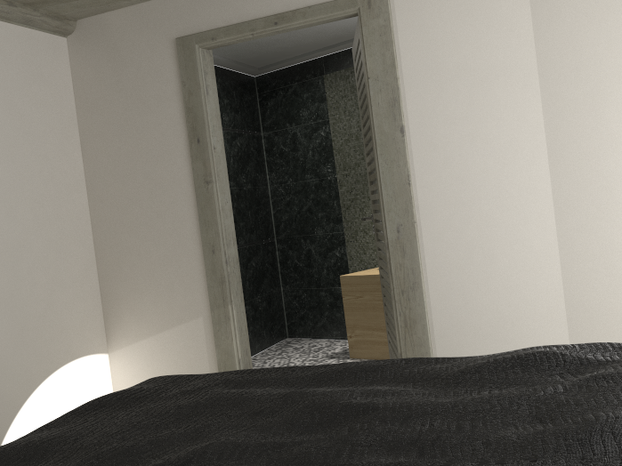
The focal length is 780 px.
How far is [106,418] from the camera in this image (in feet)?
8.13

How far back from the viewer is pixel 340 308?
7.80 metres

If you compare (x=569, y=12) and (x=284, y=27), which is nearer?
(x=569, y=12)

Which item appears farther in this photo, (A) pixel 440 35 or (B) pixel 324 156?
(B) pixel 324 156

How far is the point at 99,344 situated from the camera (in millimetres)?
5523

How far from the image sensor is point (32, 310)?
4972mm

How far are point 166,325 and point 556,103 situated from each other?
9.53 feet

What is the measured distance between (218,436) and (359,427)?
14.9 inches

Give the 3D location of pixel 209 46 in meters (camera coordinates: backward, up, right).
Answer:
(-4.95, 1.16, -0.62)

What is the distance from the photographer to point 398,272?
4.41 metres

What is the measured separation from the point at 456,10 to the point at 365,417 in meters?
2.83

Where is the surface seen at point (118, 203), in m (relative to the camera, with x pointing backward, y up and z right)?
(-5.43, 0.20, -1.27)

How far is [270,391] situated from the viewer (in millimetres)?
2489

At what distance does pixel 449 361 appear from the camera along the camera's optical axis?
2.59 m

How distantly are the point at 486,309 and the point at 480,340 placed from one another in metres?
0.17

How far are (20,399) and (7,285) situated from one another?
67 centimetres

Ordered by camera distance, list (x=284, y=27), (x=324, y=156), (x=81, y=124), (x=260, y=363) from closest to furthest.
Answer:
(x=284, y=27) → (x=81, y=124) → (x=260, y=363) → (x=324, y=156)

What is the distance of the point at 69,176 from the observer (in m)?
5.42

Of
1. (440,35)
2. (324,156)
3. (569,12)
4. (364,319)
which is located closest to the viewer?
(569,12)

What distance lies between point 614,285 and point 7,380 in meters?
3.44

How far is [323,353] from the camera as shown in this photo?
726 centimetres

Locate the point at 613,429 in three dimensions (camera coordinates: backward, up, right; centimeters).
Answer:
(-159, -42, 64)

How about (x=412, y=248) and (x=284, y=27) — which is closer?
(x=412, y=248)
